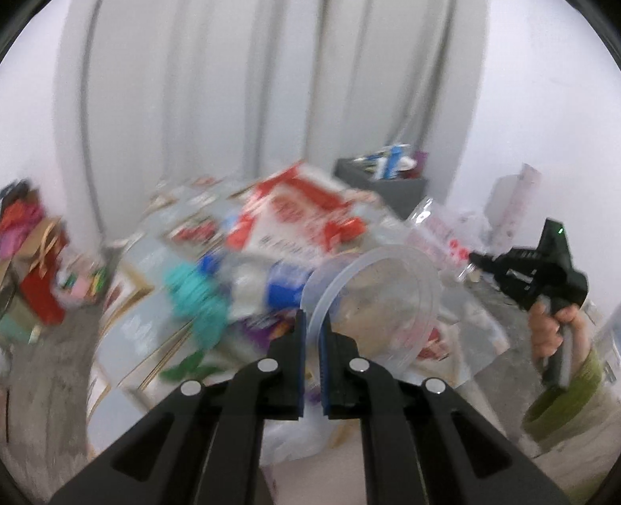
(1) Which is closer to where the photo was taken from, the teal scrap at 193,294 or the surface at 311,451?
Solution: the surface at 311,451
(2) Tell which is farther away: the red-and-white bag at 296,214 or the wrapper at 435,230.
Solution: the red-and-white bag
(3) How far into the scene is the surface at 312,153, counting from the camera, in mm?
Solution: around 1178 millimeters
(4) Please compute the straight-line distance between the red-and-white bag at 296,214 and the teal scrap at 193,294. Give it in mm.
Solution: around 232 millimeters
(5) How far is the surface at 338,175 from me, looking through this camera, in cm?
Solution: around 126.2 centimeters
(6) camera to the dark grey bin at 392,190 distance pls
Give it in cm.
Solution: around 119.4 centimeters
